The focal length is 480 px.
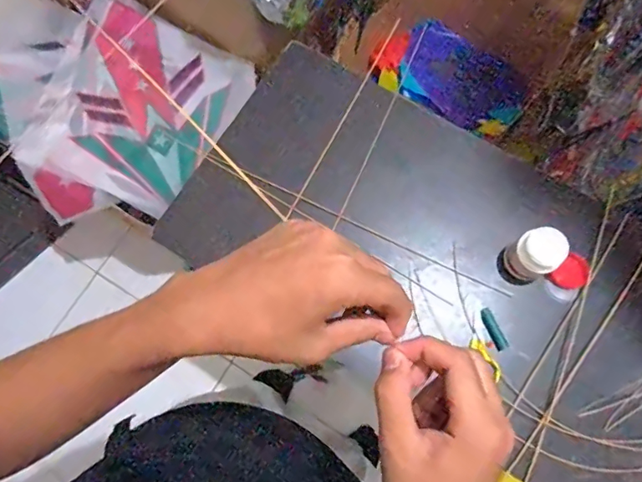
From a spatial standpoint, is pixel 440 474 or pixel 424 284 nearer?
pixel 440 474

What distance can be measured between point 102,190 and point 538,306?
90.1 cm

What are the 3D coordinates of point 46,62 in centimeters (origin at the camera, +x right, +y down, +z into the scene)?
(-62.0, -40.3, 106.7)

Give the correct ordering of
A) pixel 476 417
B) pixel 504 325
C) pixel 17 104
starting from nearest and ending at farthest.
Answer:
pixel 476 417
pixel 504 325
pixel 17 104

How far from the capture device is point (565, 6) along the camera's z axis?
48.91 inches

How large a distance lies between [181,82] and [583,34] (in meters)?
1.02

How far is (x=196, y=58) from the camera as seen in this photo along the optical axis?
108.6cm

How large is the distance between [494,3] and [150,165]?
3.241 feet

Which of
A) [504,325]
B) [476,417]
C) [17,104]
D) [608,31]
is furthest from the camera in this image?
[608,31]

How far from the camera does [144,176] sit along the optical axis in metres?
1.08

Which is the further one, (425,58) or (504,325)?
(425,58)

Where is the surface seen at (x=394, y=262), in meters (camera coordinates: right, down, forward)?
(0.106, 0.031, 0.701)

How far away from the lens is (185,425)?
17.66 inches

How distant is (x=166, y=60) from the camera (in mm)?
1103

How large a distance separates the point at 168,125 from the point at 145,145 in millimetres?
69

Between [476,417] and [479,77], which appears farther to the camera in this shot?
[479,77]

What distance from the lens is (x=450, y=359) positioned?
12.07 inches

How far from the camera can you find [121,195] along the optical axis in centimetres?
107.6

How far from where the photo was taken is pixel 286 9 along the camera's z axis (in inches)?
35.00

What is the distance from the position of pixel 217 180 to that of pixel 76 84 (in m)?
0.59

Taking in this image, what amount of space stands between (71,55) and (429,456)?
1149mm

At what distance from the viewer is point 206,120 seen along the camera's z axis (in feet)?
3.55

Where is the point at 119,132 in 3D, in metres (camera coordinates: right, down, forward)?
(-0.452, -0.242, 1.062)
